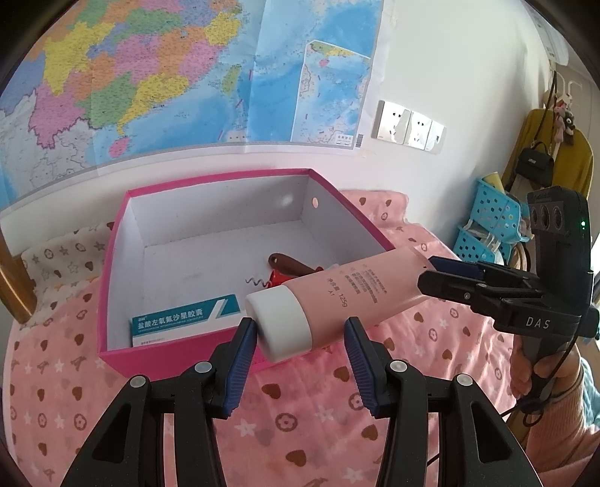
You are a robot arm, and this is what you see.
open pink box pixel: x=225, y=210
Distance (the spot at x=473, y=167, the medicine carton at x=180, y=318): 90.9 cm
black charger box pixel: Black charger box not visible
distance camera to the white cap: 11.0 cm
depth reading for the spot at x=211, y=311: 20.8 cm
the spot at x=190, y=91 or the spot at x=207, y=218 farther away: The spot at x=207, y=218
